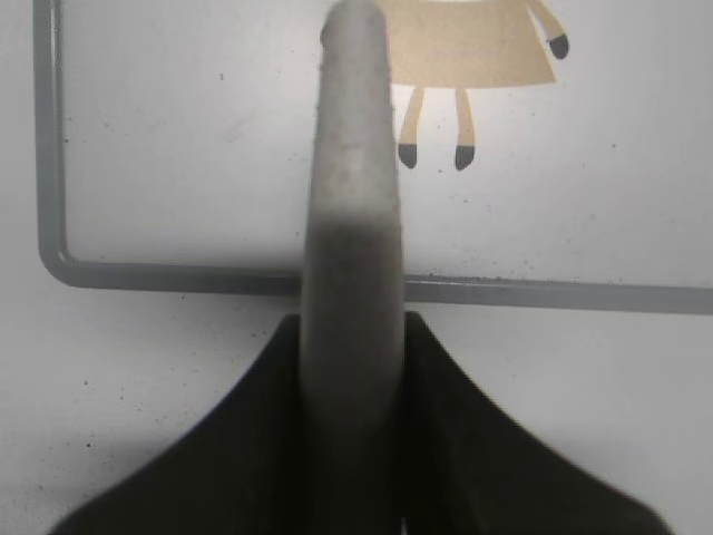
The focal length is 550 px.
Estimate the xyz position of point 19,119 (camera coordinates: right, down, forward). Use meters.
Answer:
(-0.100, -0.037, 0.162)

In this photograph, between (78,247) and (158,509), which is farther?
(78,247)

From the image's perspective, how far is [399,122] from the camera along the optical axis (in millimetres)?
151

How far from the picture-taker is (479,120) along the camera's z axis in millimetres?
150

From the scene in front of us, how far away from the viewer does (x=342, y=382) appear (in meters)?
0.090

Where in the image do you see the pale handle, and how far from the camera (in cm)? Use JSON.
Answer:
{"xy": [354, 166], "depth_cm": 9.4}

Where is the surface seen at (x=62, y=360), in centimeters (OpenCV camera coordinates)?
(-9.2, 3.5, 17.1)

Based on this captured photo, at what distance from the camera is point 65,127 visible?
0.156 metres

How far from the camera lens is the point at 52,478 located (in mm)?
177

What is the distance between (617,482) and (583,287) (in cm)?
6.3

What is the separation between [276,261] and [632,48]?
11.2 cm

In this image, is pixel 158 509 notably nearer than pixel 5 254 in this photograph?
Yes

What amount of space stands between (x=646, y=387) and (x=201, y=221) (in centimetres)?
14.0

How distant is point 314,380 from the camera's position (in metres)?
0.092

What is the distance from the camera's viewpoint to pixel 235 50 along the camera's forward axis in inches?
5.92

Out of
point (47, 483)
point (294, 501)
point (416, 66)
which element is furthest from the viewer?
point (47, 483)

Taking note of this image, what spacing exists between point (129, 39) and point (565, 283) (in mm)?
139

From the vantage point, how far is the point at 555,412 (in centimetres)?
16.6
